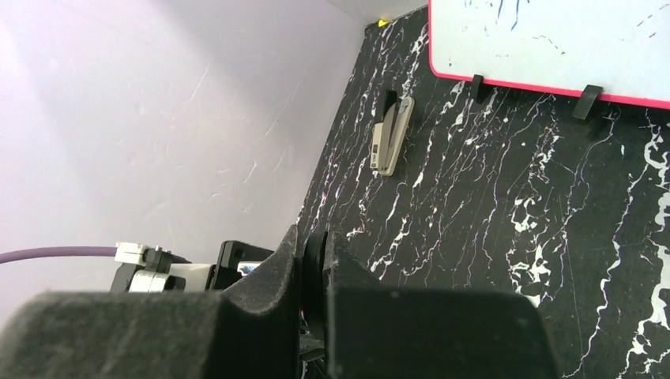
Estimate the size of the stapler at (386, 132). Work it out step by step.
Real span ≈ 14.1 cm
Edges: (375, 170), (398, 96)
Span in the image = √((398 - 375)² + (170 - 96)²) = 77 px
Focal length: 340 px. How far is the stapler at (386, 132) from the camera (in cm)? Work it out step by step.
Distance = focal length × real span / span in the image = 340 × 14.1 / 77 = 62.3 cm
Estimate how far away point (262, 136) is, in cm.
84.4
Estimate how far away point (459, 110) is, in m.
0.523
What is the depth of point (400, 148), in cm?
61.2
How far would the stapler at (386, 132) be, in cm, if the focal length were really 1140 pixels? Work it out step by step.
Distance = focal length × real span / span in the image = 1140 × 14.1 / 77 = 208.8 cm
